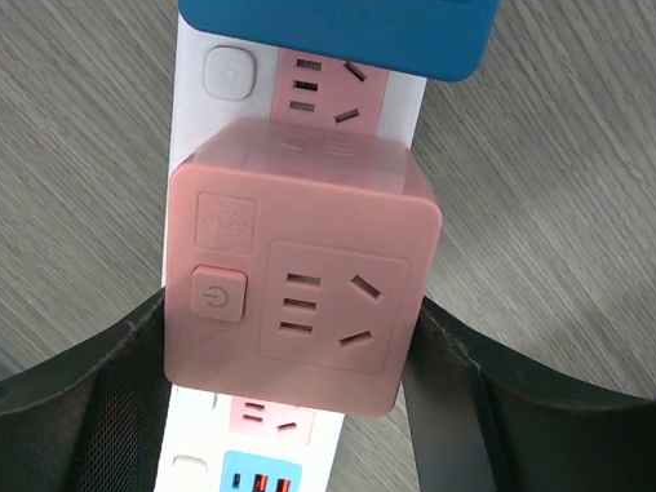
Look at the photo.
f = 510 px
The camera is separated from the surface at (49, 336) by 23.3 centimeters.
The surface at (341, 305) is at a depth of 11.5 centimeters.
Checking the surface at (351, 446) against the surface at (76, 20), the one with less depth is the surface at (76, 20).
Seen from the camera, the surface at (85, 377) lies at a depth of 8.1 centimeters.
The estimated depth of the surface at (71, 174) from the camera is 20.2 centimeters.
